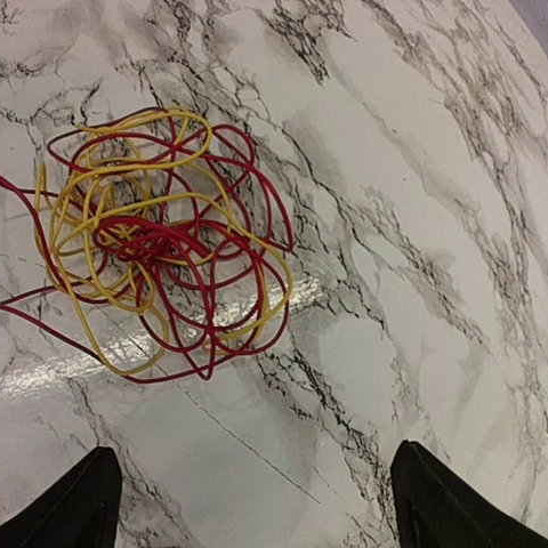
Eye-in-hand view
How far in the gripper's pointing direction does the bare marble at 460,320 lie beyond the fingertips (centimeters)?
12.0cm
The bare marble at 460,320, relative to the gripper: left side or right side?
right
